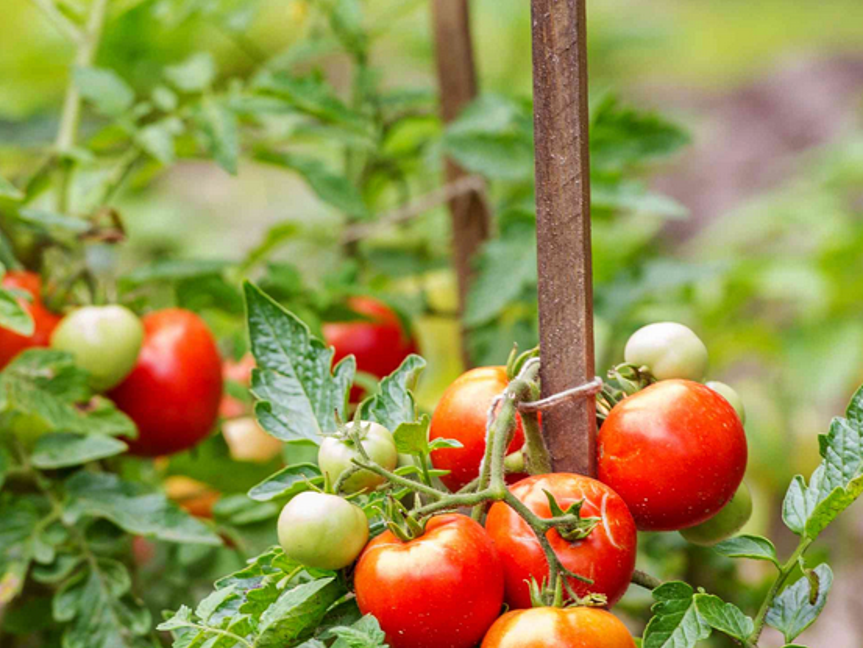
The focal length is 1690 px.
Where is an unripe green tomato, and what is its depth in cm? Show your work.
Position in the image: (322, 530)
Endpoints: (278, 520), (367, 539)
Size in pixels = sqrt((367 - 278)^2 + (539 - 520)^2) = 91 px
Actual size ≈ 3.8 cm
Distance from the camera = focal length * actual size / size in pixels = 1690 * 3.8 / 91 = 70.6 cm
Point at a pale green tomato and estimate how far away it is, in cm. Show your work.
Position in the image: (102, 342)
Endpoints: (63, 319), (134, 361)
Size in pixels = sqrt((134 - 63)^2 + (361 - 319)^2) = 82 px
Actual size ≈ 5.0 cm
Distance from the camera = focal length * actual size / size in pixels = 1690 * 5.0 / 82 = 103.0 cm
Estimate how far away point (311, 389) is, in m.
0.810
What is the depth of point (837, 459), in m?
0.751
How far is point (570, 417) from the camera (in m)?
0.776
